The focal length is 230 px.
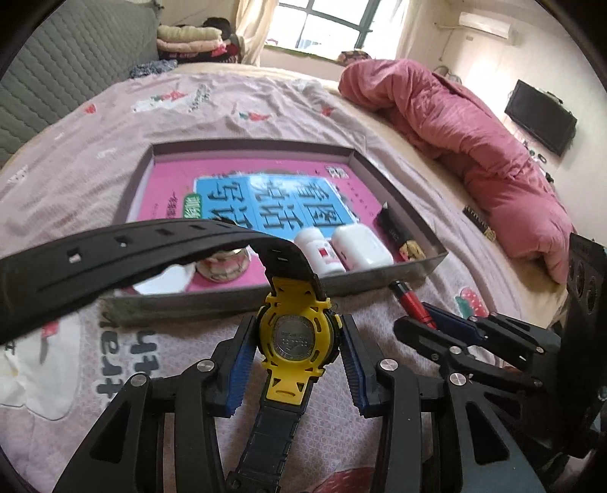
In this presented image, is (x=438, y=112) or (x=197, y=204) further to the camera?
(x=438, y=112)

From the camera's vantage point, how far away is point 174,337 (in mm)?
135

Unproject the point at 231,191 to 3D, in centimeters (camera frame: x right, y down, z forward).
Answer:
(-7.5, -7.5, 24.0)

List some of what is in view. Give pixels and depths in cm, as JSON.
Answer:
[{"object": "shallow grey box", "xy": [235, 300], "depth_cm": 14.2}, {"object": "rolled pink quilt", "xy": [474, 152], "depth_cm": 43.1}]

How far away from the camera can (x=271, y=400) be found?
9.2cm

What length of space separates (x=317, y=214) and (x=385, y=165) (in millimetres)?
278

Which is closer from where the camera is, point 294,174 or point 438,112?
point 294,174

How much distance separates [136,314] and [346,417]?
15.6 centimetres

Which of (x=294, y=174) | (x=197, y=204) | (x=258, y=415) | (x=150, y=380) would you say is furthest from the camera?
(x=294, y=174)

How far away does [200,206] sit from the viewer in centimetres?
21.6

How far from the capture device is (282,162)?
30.8 cm

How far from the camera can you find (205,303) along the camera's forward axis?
13.5 cm

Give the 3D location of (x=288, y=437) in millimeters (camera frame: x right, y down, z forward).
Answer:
(-5, 75, 79)

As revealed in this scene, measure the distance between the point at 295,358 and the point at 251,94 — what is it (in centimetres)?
68.5

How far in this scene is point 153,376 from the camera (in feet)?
0.38

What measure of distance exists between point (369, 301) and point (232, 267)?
4.70 inches

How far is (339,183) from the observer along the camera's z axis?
0.999ft

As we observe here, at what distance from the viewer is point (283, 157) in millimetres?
312
